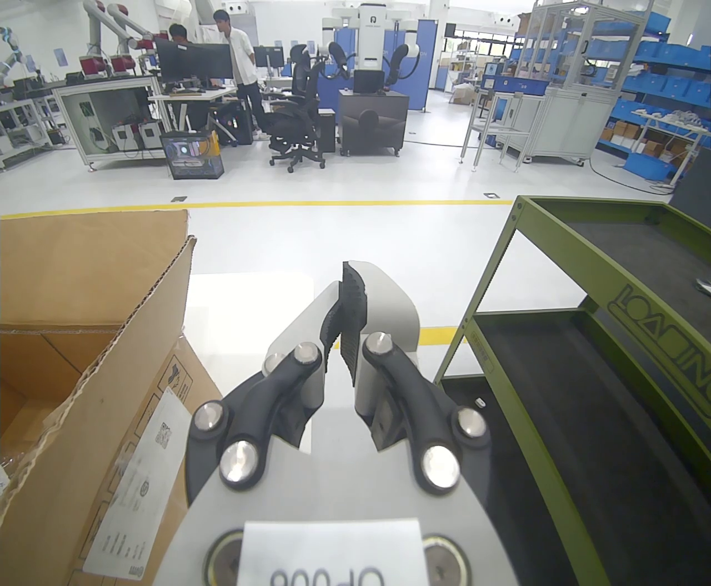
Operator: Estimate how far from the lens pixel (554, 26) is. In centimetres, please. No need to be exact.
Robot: 324 centimetres
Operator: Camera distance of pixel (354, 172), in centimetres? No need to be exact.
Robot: 281 centimetres
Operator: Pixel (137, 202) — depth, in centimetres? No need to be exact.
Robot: 232 centimetres
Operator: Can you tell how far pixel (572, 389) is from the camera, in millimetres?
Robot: 566 millimetres
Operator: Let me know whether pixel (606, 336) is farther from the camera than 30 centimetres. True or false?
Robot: True
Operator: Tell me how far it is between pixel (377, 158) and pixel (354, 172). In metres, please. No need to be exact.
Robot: 0.55 metres
